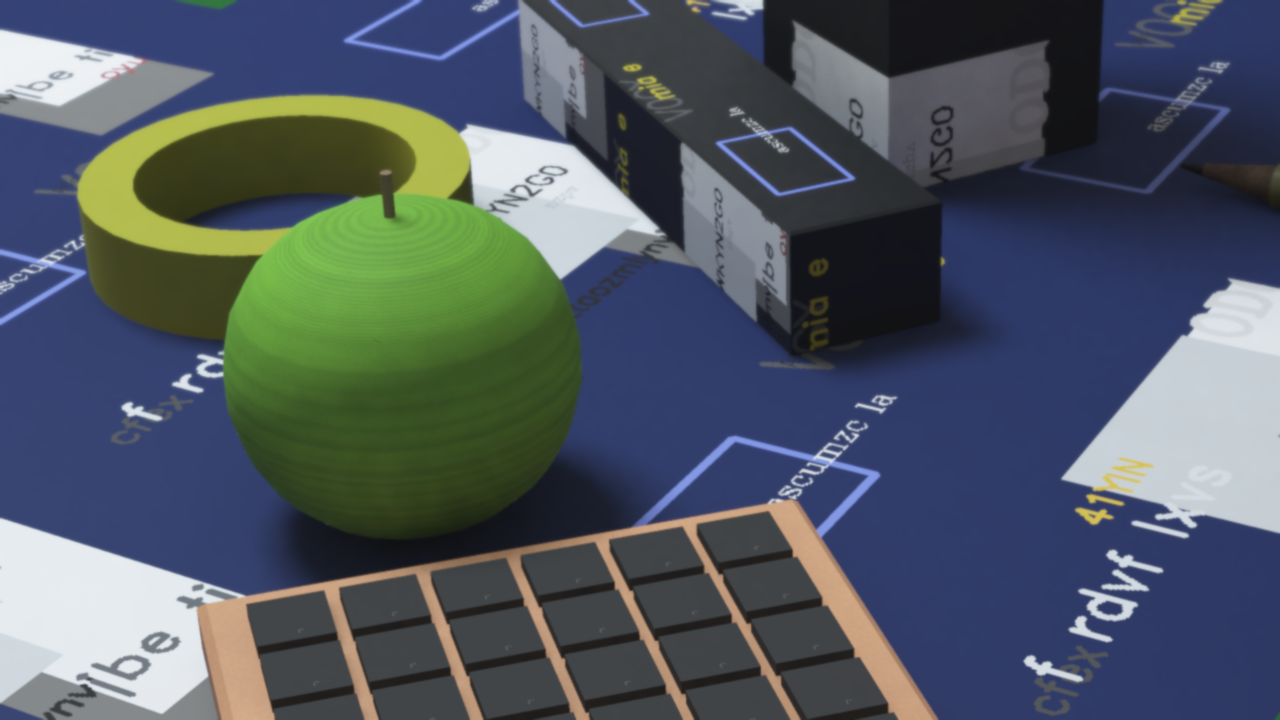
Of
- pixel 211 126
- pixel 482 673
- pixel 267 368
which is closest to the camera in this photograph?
pixel 482 673

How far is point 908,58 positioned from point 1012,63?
0.116 ft

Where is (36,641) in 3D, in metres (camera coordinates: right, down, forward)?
(-0.127, 0.059, 0.552)

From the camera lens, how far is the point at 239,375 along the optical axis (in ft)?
1.826

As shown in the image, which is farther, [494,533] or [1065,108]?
[1065,108]

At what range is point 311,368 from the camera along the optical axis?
542mm

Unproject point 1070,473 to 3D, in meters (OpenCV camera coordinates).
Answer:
(0.098, 0.026, 0.596)

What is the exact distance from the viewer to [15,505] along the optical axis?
602 mm

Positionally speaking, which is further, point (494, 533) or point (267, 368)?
point (494, 533)

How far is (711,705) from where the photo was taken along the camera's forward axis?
494mm

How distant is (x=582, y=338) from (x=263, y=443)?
12.9cm

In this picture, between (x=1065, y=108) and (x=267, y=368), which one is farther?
(x=1065, y=108)

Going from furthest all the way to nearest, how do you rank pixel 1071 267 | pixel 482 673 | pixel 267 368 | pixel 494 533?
pixel 1071 267 → pixel 494 533 → pixel 267 368 → pixel 482 673

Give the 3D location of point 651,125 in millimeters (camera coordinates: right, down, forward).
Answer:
(3, -63, 706)

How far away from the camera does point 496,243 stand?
0.560m

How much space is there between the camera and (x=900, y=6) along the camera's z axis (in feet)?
2.318

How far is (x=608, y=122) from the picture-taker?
73.8 cm

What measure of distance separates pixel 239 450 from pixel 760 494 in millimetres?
125

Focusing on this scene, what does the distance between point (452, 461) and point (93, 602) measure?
0.283ft

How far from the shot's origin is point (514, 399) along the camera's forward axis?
549mm

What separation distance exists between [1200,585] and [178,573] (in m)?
0.220

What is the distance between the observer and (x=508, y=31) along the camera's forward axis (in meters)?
0.857

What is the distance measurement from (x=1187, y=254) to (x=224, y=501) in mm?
264
